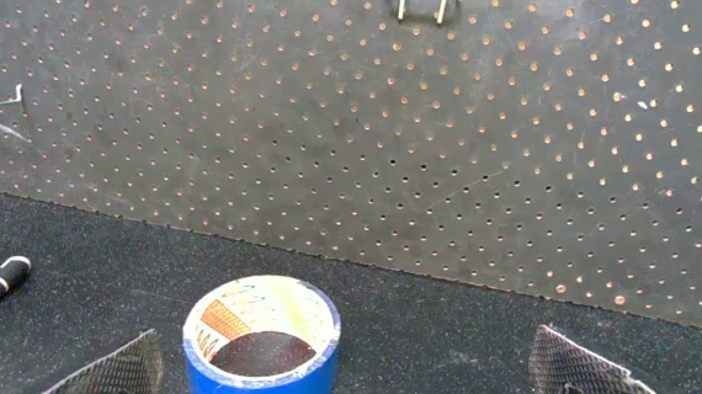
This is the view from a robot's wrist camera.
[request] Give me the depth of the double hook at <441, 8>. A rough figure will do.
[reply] 29 cm
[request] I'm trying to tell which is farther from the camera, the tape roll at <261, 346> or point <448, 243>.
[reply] point <448, 243>
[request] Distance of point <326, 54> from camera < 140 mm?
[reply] no
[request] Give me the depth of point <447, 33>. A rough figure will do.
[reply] 30 cm
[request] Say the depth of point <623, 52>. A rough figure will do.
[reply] 29 cm
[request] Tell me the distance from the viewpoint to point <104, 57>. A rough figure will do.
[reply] 35 cm
